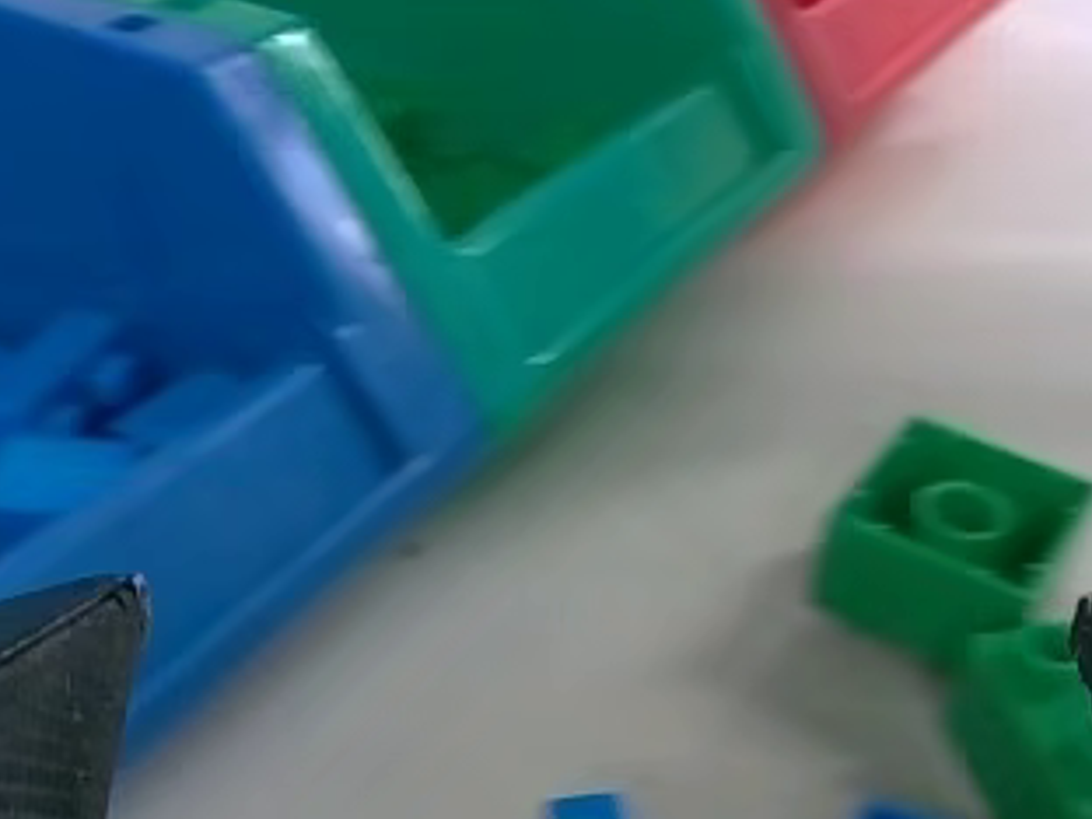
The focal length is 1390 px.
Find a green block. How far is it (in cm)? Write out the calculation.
Position in the image: (943, 544)
Opposite edges: (902, 645), (989, 446)
Size in pixels = sqrt((989 - 902)^2 + (645 - 446)^2) = 217 px
Actual size ≈ 3.5 cm
Depth = focal length * actual size / size in pixels = 1390 * 3.5 / 217 = 22.4 cm
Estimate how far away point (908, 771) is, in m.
0.196
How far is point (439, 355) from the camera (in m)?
0.202
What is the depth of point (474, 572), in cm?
22.6
